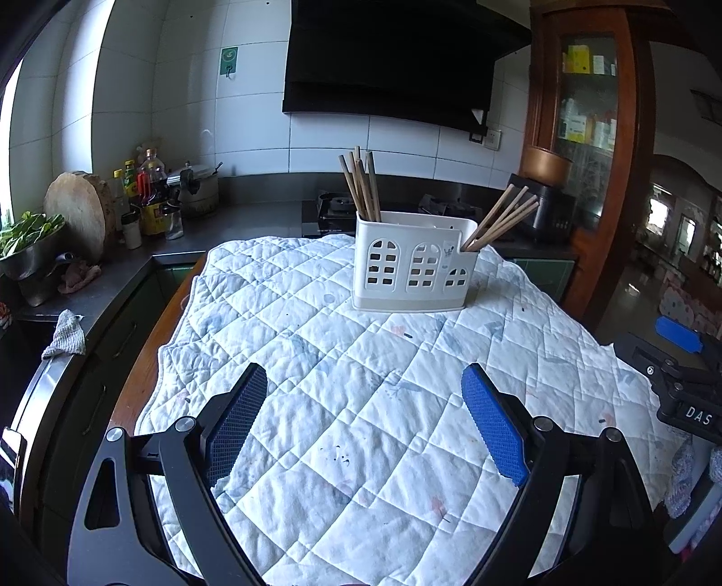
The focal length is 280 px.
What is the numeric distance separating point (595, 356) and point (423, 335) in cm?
31.7

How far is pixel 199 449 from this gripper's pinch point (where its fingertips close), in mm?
85

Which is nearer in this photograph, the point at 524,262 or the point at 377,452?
the point at 377,452

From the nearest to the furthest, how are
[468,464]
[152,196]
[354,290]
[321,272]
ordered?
[468,464] < [354,290] < [321,272] < [152,196]

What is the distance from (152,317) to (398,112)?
113.7 centimetres

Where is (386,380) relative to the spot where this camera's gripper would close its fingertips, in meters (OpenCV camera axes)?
(0.026, 0.070, 0.186)

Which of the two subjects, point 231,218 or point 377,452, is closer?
point 377,452

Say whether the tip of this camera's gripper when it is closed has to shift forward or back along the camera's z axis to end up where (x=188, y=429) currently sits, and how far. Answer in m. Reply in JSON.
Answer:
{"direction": "back", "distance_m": 0.067}

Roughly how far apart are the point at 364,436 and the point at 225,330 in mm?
247

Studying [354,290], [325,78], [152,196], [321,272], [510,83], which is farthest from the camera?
[510,83]

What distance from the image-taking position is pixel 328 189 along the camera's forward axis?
112.0 cm

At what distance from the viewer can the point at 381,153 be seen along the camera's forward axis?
3.619 feet

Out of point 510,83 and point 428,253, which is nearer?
point 428,253

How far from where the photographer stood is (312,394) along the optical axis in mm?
290

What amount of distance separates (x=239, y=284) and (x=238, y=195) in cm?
75.5

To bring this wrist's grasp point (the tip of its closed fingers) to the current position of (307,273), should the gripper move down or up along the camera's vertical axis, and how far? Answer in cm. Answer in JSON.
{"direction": "up", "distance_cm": 6.9}

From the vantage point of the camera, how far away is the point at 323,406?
278 millimetres

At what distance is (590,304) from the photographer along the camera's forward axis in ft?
3.066

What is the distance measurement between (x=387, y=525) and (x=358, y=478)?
2.10 inches

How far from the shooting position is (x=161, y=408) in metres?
0.233

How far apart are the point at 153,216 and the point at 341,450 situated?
84.9 centimetres

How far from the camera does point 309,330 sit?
38.2 cm

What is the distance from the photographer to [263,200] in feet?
3.544

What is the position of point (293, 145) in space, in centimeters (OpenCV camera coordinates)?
(-28.9, -60.5, 101.3)

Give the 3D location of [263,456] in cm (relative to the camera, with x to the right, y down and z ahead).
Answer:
(-9.4, 15.5, 21.5)

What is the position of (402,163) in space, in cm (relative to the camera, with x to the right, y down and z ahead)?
(17.4, -57.4, 114.5)

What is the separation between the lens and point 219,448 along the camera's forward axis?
0.065 metres
